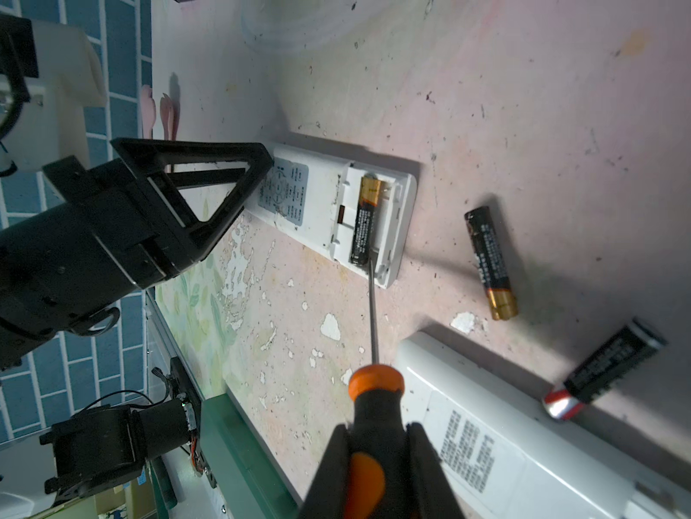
Seen from the camera, which is farther off, the surface at (597, 492) or the screwdriver at (373, 315)? -> The screwdriver at (373, 315) is the farther one.
I'd like to know the distance between the screwdriver at (373, 315) and the remote control at (317, 198). -> 7.7 centimeters or so.
Estimate depth: the remote control at (317, 198). -> About 17.9 centimeters from the camera.
Taking depth into account, what's the distance between the surface at (610, 448) and the surface at (330, 290)? -> Around 15.5 centimeters, point to point.
If I'm looking through this camera, how far away is the surface at (610, 448)? -> It's roughly 8.8 centimeters from the lens.
